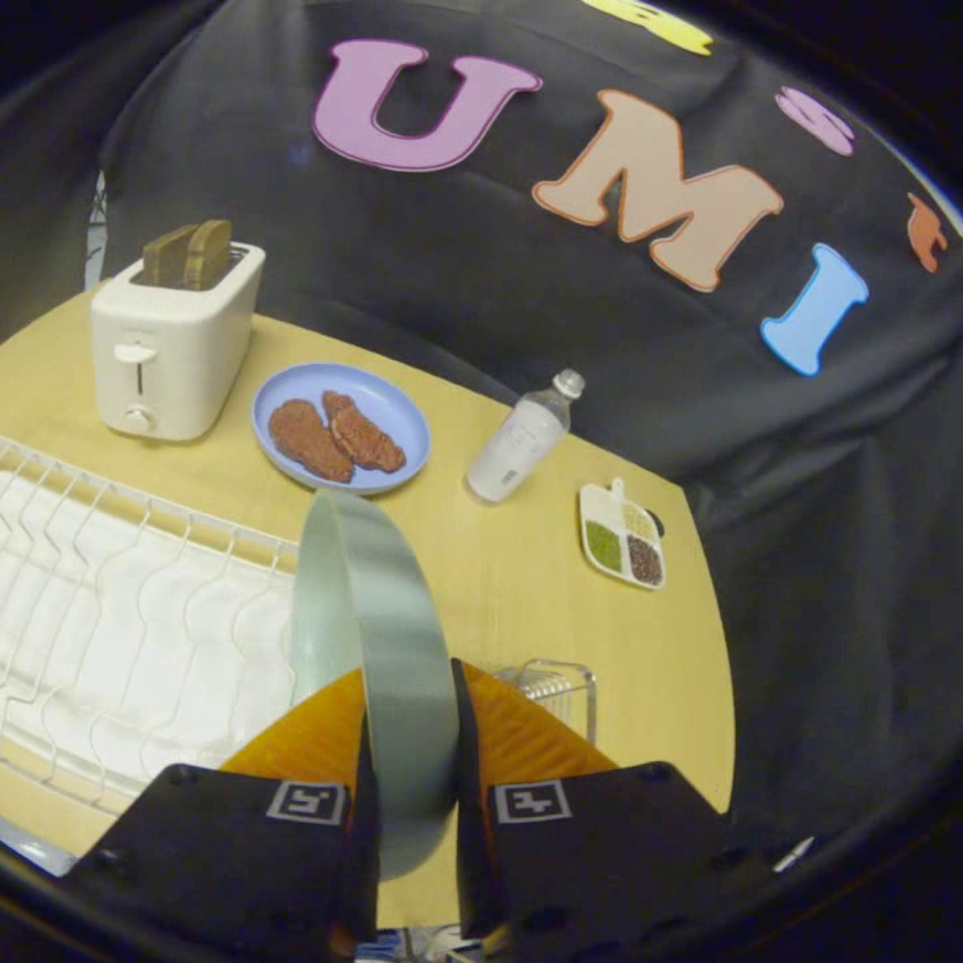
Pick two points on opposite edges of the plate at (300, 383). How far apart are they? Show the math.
Physical size ≈ 19.9 cm
Edge pixels: (252, 415), (429, 441)
Size in pixels = √((429 − 252)² + (441 − 415)²) = 179 px
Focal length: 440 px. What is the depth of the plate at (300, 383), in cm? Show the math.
Distance = focal length × physical size ÷ size in pixels = 440 × 19.9 ÷ 179 = 48.9 cm
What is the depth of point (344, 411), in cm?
48.4
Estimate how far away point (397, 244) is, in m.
0.560
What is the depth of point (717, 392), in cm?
63.2
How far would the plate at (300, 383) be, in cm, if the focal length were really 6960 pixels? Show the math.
Distance = focal length × physical size ÷ size in pixels = 6960 × 19.9 ÷ 179 = 773.8 cm
